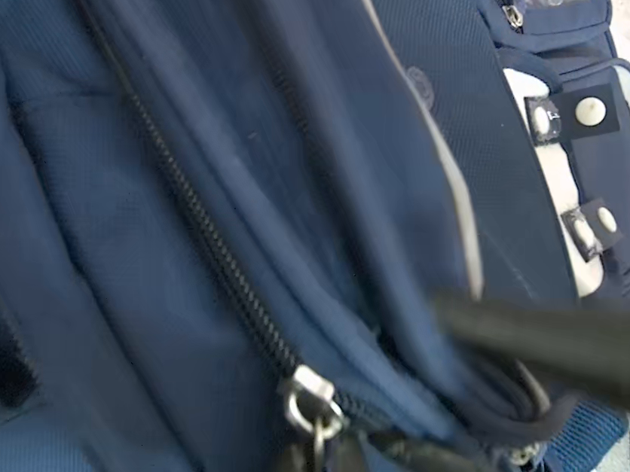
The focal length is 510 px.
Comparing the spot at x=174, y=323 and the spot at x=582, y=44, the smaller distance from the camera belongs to the spot at x=174, y=323.
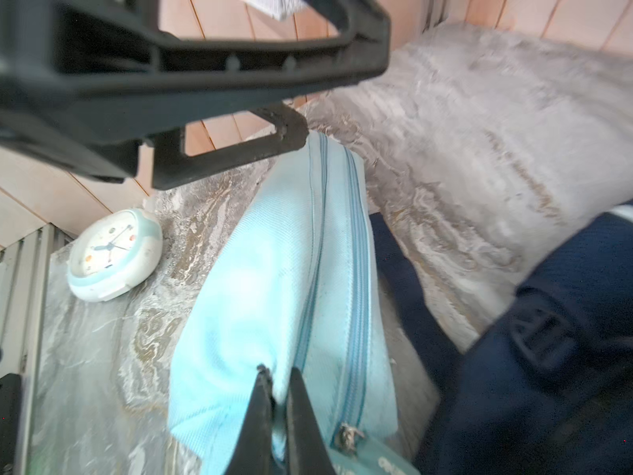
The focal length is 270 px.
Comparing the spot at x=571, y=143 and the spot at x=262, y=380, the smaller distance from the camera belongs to the spot at x=262, y=380.
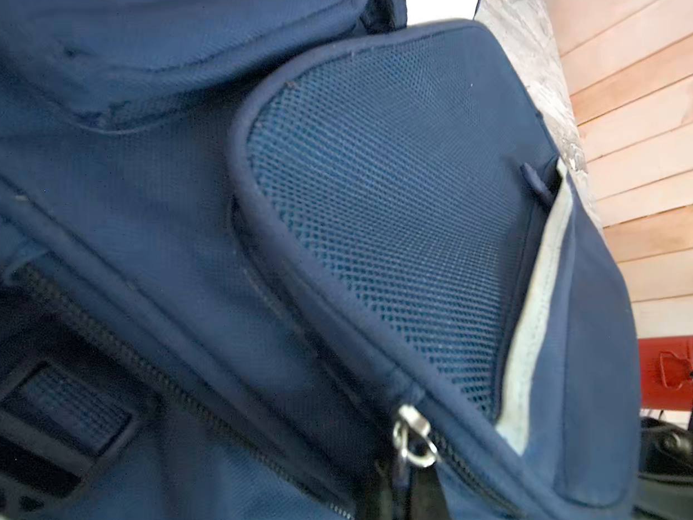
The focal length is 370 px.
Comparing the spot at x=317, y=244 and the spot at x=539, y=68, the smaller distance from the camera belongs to the spot at x=317, y=244.
